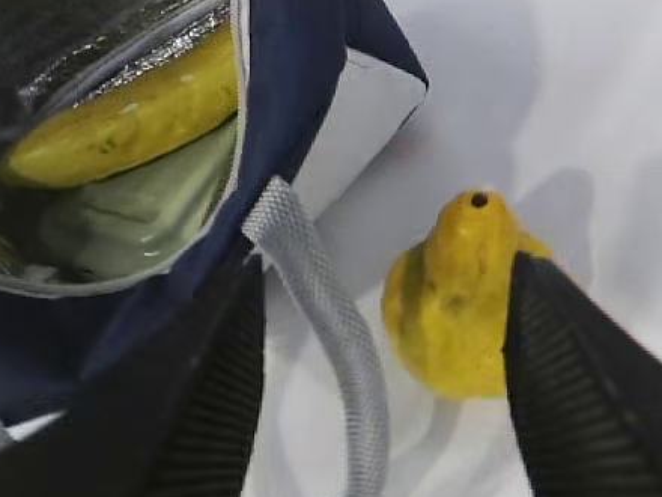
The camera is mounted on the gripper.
How far is the fingertip position from the pear? Answer: 6.1 in
